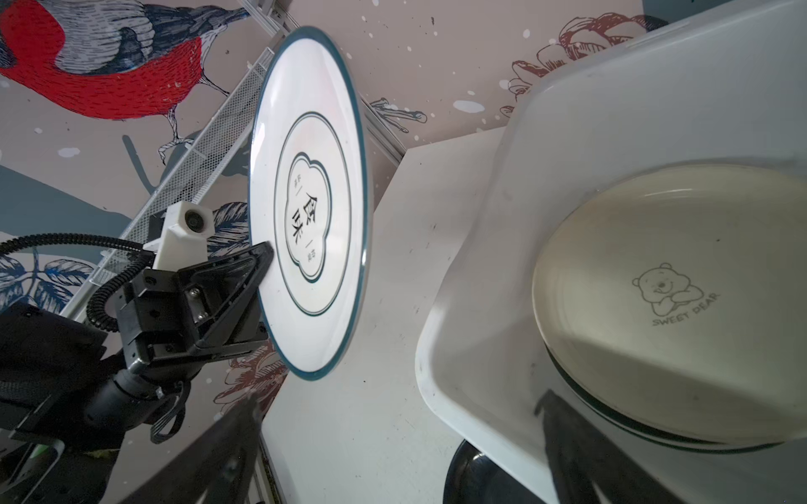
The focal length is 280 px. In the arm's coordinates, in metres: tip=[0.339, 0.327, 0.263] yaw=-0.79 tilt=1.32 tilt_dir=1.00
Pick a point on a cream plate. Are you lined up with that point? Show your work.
Cream plate: at (668, 300)
Going straight down, the gripper lands at: (522, 456)
Error right in the image ≈ 0.109 m
Error up in the image ≈ 0.096 m
Image right, in the arm's axes = (cos(yaw), sin(yaw)) = (cos(-0.79), sin(-0.79)) = (0.704, -0.710)
Image up, in the arm's axes = (-sin(yaw), cos(yaw)) = (0.710, 0.704)
Move = error right · image right + error up · image up = 0.109 · (0.704, -0.710) + 0.096 · (0.710, 0.704) = (0.145, -0.010) m
Goal = tip + move = (0.339, 0.327) + (0.145, -0.010) = (0.484, 0.317) m
Length of the move = √(0.145² + (-0.010)²) = 0.145 m
Lined up (within 0.02 m)? 0.145 ≥ 0.02, so no
